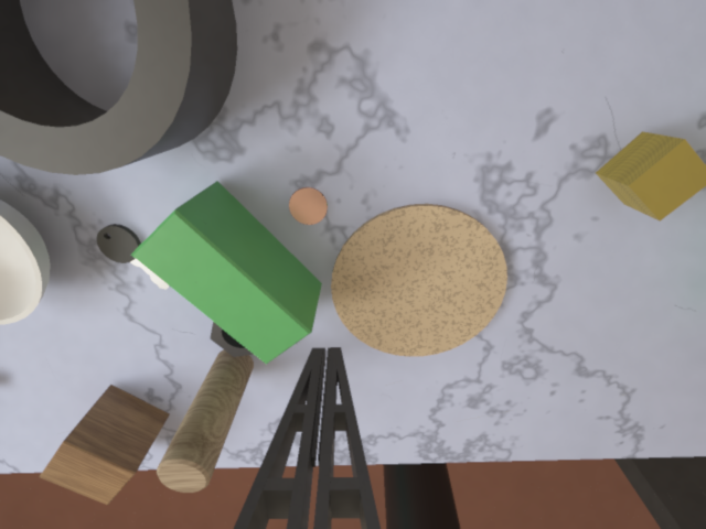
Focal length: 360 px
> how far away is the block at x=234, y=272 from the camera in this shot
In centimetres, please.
The block at x=234, y=272 sits about 15.6 centimetres away.
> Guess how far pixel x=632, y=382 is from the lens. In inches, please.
Approximately 9.6 inches.
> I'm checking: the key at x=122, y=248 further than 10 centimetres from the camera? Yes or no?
Yes
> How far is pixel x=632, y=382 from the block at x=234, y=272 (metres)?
approx 0.269 metres
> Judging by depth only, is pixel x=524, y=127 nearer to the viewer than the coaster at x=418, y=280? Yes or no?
Yes
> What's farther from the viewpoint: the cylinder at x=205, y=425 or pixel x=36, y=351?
Pixel x=36, y=351 is deeper.
